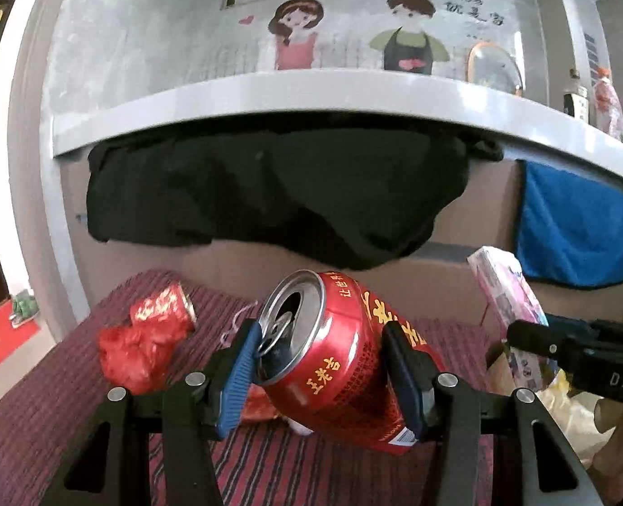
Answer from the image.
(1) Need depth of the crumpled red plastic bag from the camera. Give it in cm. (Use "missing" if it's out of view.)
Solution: 22.0cm or so.
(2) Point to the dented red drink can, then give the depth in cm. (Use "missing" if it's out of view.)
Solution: [334, 362], 9.0cm
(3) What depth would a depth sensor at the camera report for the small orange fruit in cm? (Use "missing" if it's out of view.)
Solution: missing
